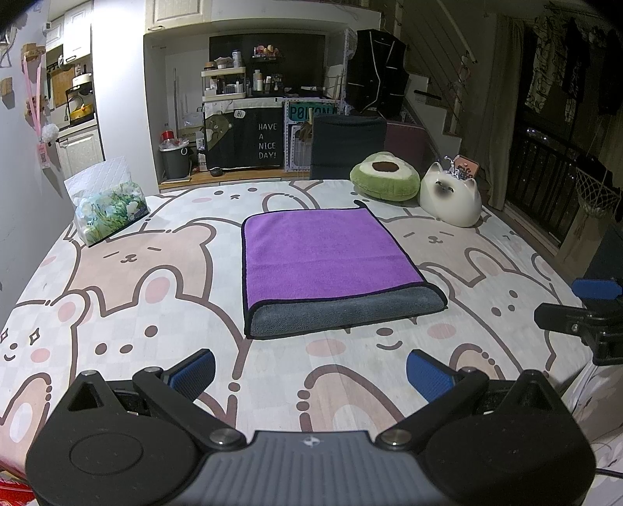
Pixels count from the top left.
Input: Distance of the avocado cushion at pixel (386, 176) from the lens in cm?
Output: 64 centimeters
Input: Looking at this photo, what's the depth of the tissue pack at pixel (104, 205) in cm?
Output: 51 centimeters
Input: What's the distance to the dark chair at pixel (346, 143) from the camera position in cm?
Output: 128 centimeters
Input: camera distance: the point at (417, 139) less than the white ceramic cat at pixel (452, 199)?
Output: no
